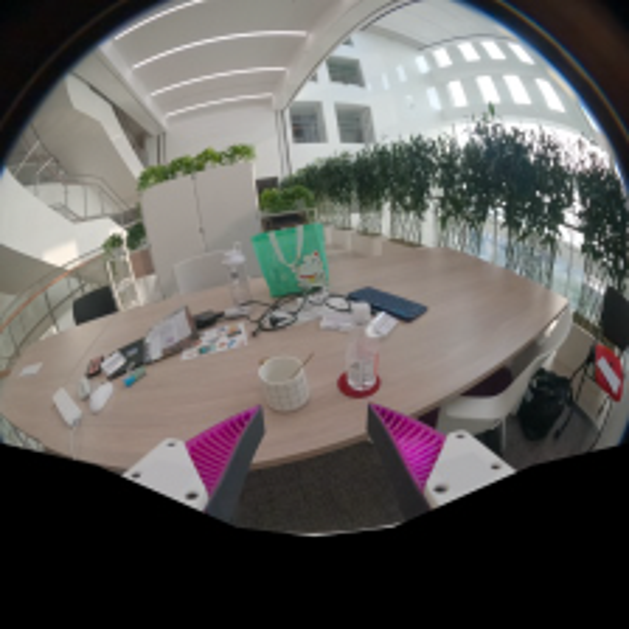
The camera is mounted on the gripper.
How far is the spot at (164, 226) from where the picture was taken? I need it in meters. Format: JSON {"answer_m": 2.51}
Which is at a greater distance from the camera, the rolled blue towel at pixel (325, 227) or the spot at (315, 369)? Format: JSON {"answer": null}
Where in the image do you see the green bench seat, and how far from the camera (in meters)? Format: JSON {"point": null, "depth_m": null}
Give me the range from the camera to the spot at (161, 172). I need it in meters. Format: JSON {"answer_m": 2.25}
